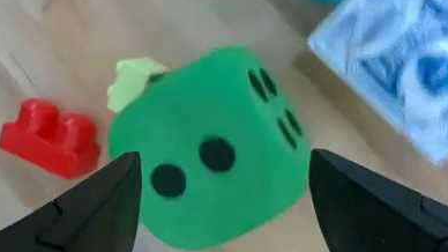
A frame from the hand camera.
[request] The gripper needs to line up with the green die located at x=211, y=128; what side-to-side move does that take (meters)?
[reply] Left by 0.005 meters.
[request] How far are the tips of the gripper jaws from the red block located at x=50, y=138 (meters)?
[reply] 0.186 meters.
[request] How far to go forward till I'm level with the green die located at x=211, y=128 (meters)?
[reply] 0.050 meters.
